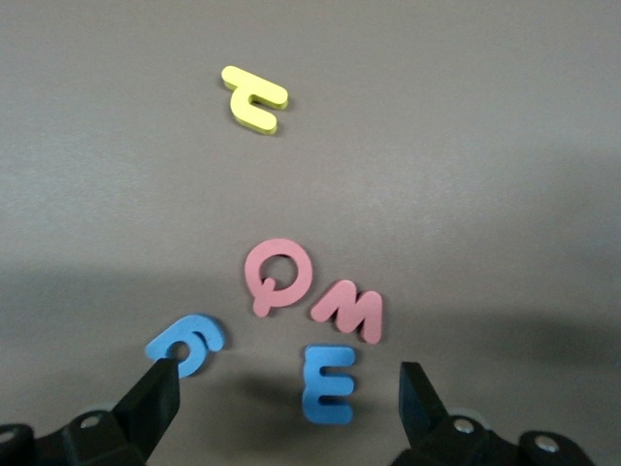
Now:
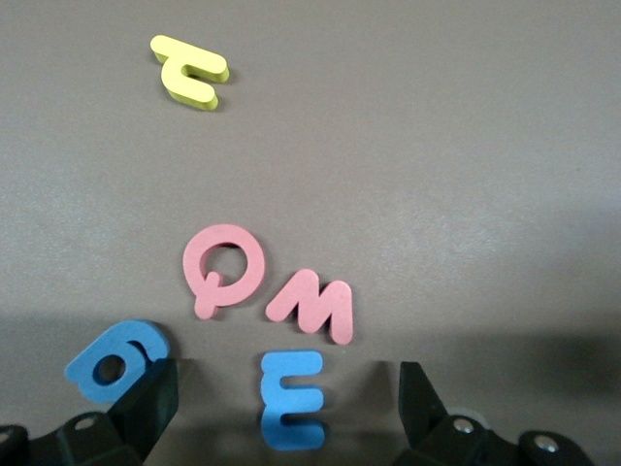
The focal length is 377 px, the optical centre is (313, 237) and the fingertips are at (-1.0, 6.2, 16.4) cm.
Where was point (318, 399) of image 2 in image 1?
[349, 386]
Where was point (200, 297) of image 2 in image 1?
[258, 298]
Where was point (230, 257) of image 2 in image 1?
[283, 265]
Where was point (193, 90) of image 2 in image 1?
[258, 119]
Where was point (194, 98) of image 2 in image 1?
[258, 126]
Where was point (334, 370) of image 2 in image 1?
[364, 362]
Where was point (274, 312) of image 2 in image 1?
[317, 314]
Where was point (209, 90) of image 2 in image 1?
[271, 120]
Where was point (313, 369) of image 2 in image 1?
[347, 362]
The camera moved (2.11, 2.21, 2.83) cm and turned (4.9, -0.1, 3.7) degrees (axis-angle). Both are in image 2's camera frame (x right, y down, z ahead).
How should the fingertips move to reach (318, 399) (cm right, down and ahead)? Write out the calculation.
Match in image 1: (349, 386)
Lens distortion: small
Corrected for the turn = (349, 386) rotated by (-4.9, 0.1, -3.7) degrees = (362, 422)
Shift in x = 362 - 318 = 44 px
Pixels from centre = 362 - 313 = 49 px
Depth = (focal length * move right - pixels from centre * move ahead) / shift = (377 * 2.11 - 49 * 2.83) / 44 = (795.47 - 138.67) / 44 = 656.8 / 44 = 14.9 cm
Right of the camera = (x - centre x) * depth / focal length = (318 - 313) * 14.9 / 377 = 0.2 cm
Down from the camera = (y - centre y) * depth / focal length = (399 - 237) * 14.9 / 377 = 6.4 cm
Offset = (right, down, depth) - fingertips = (0.2, 6.4, 14.9) - (-1.0, 6.2, 16.4) = (1.2, 0.2, -1.5) cm
Would closing now pinch that exact spot? yes
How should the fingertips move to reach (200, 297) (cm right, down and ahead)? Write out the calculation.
Match in image 1: (258, 298)
Lens distortion: small
Corrected for the turn = (258, 298) rotated by (-4.9, 0.1, -3.7) degrees = (263, 335)
Shift in x = 263 - 200 = 63 px
Pixels from centre = 263 - 313 = -50 px
Depth = (focal length * move right - pixels from centre * move ahead) / shift = (377 * 2.11 - (-50) * 2.83) / 63 = (795.47 - (-141.5)) / 63 = 936.97 / 63 = 14.9 cm
Right of the camera = (x - centre x) * depth / focal length = (200 - 313) * 14.9 / 377 = -4.5 cm
Down from the camera = (y - centre y) * depth / focal length = (297 - 237) * 14.9 / 377 = 2.4 cm
Offset = (right, down, depth) - fingertips = (-4.5, 2.4, 14.9) - (-1.0, 6.2, 16.4) = (-3.5, -3.8, -1.5) cm
Would closing now pinch that exact spot? no
